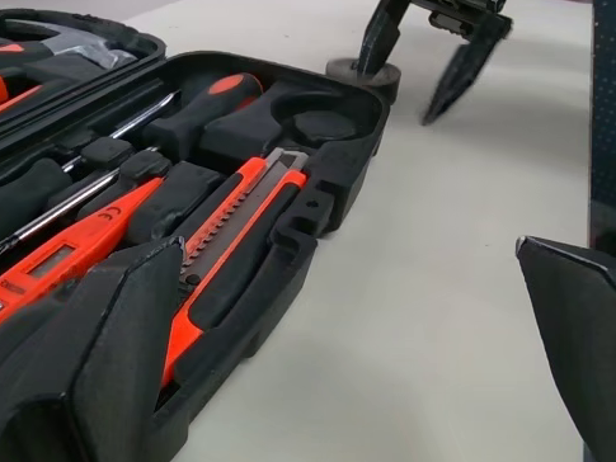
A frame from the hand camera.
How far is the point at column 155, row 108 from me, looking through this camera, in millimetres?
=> It's about 263 millimetres away.
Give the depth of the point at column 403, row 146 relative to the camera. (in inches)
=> Approximately 11.3 inches.
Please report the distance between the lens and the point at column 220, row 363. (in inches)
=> The point at column 220, row 363 sits about 5.6 inches away.
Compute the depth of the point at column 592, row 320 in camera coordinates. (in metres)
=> 0.077 metres or so.
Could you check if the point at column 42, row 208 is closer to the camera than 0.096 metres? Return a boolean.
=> False
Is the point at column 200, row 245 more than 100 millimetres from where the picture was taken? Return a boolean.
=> True
